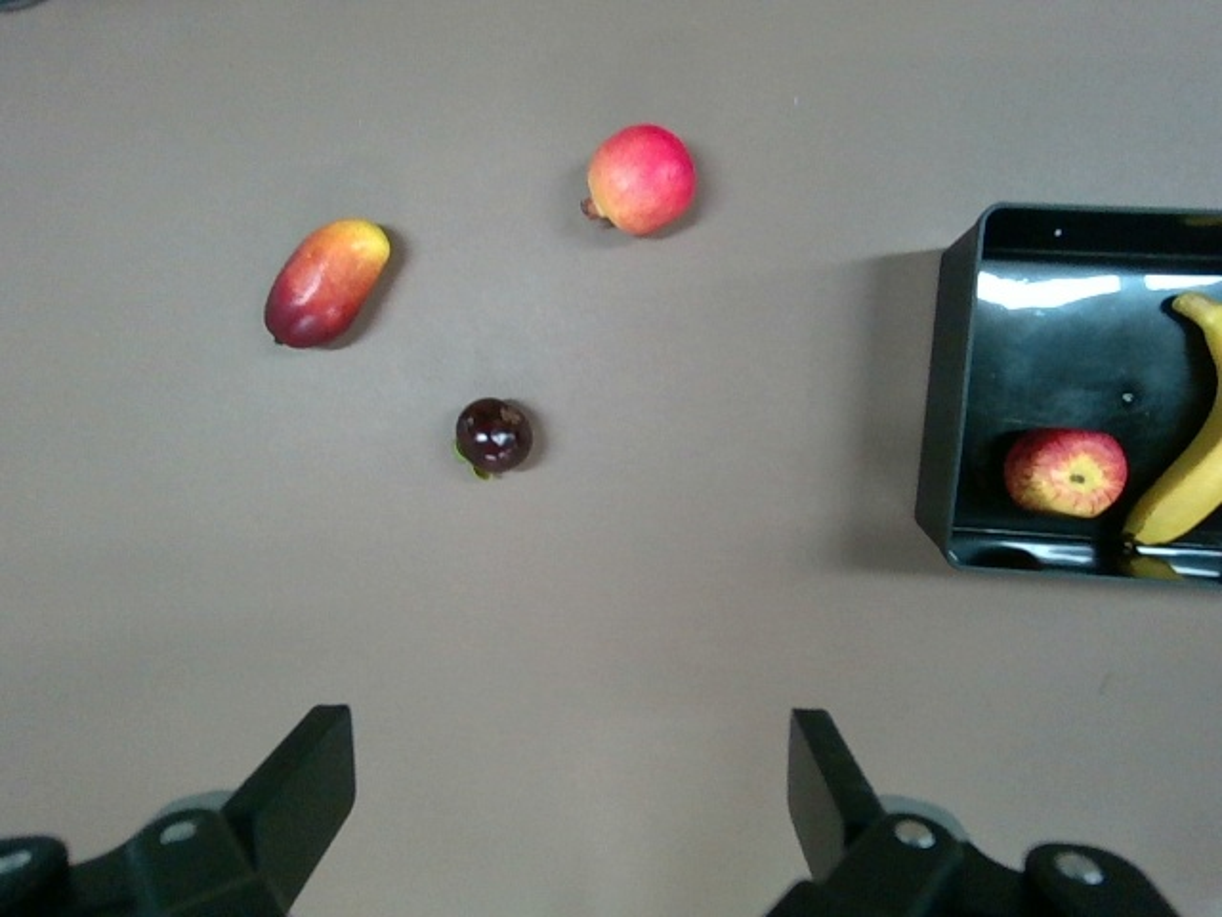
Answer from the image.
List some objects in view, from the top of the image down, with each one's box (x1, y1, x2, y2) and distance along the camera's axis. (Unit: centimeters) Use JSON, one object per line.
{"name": "red apple", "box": [582, 124, 697, 237], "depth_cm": 52.0}
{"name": "black tray", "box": [916, 204, 1222, 583], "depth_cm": 57.0}
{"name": "red apple", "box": [265, 220, 390, 348], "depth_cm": 57.1}
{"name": "yellow banana", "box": [1125, 292, 1222, 544], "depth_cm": 53.5}
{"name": "red apple", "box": [1004, 428, 1128, 518], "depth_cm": 51.8}

